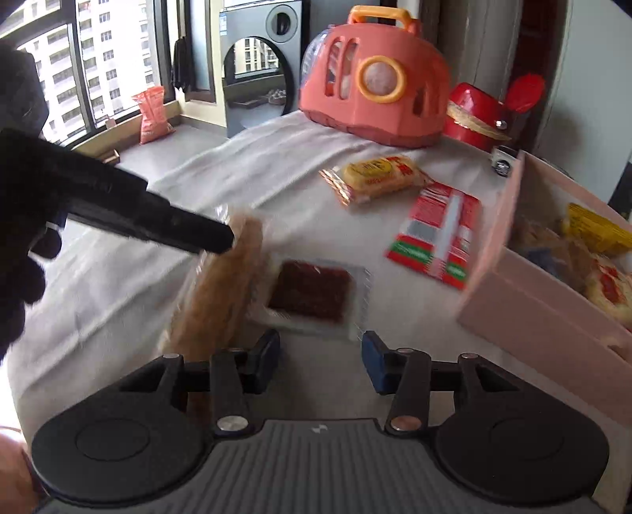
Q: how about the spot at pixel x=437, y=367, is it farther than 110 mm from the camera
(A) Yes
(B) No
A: B
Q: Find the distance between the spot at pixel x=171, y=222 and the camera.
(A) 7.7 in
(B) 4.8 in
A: B
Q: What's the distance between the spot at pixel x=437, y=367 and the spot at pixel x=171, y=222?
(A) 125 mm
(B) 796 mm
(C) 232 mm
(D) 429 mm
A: A
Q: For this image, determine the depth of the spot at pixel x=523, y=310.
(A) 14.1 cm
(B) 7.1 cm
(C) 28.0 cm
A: A
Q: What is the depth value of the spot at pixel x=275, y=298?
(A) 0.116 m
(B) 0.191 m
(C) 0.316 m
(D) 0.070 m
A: B
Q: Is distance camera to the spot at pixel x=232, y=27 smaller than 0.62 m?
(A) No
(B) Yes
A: A
